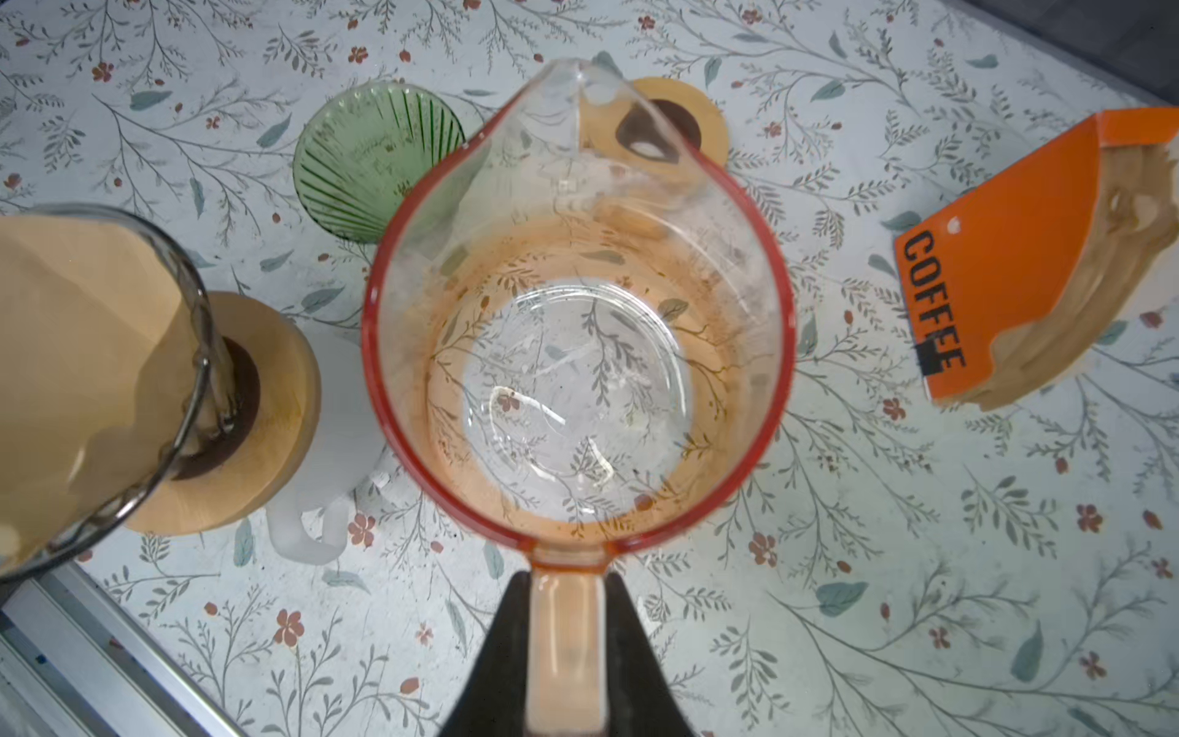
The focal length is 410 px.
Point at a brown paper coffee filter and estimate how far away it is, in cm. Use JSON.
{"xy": [96, 331], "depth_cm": 15.6}
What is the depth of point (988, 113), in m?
0.330
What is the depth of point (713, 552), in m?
0.256
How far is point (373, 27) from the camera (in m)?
0.351
